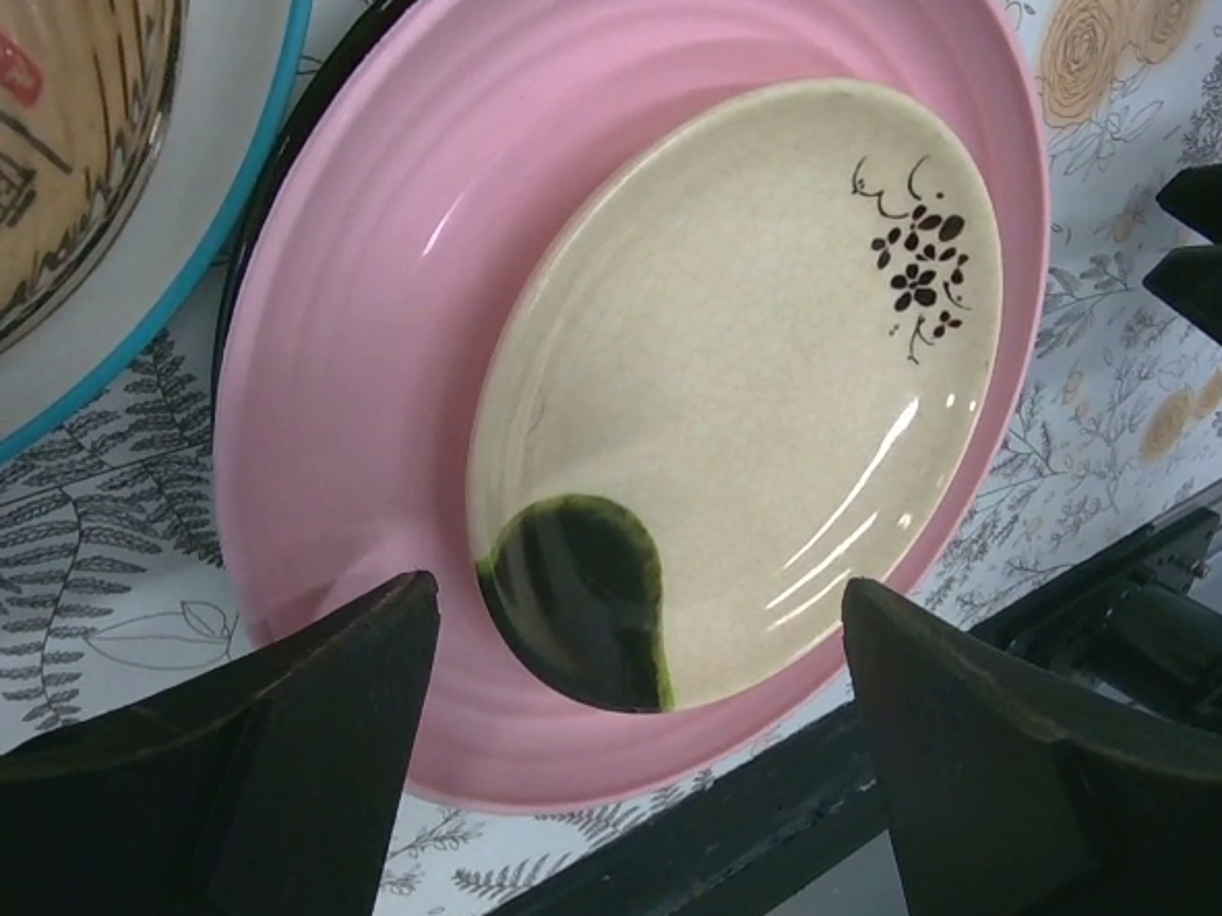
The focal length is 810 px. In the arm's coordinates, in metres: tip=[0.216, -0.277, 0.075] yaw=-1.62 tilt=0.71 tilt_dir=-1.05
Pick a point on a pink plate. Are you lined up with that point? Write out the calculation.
Pink plate: at (499, 106)
Where the gripper would land if it went straight down: (548, 518)
Gap right in the image ≈ -0.004 m
Gap up in the image ≈ 0.079 m
Image right, in the arm's axes = (cos(yaw), sin(yaw)) = (cos(-1.62), sin(-1.62)) = (-0.049, -0.999)
Image up, in the arm's axes = (-sin(yaw), cos(yaw)) = (0.999, -0.049)
Move = gap right × image right + gap up × image up = -0.004 × (-0.049, -0.999) + 0.079 × (0.999, -0.049) = (0.079, 0.000) m
Goal = tip + move = (0.216, -0.277) + (0.079, 0.000) = (0.295, -0.277) m
Length of the move = √(0.079² + 0.000²) = 0.079 m
Lined up (within 0.02 m)? 0.079 ≥ 0.02, so no
